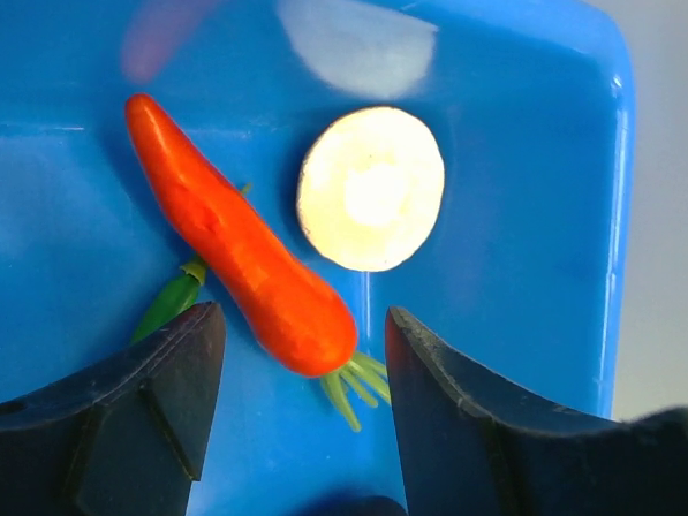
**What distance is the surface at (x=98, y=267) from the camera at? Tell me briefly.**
18.1 centimetres or so.

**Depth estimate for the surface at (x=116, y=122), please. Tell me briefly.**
17.7 centimetres or so.

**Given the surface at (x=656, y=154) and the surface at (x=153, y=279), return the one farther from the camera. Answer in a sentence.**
The surface at (x=656, y=154) sits farther back.

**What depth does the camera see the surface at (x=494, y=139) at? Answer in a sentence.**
Its depth is about 23.7 centimetres.

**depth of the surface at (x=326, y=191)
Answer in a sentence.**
It's 23.3 centimetres away.

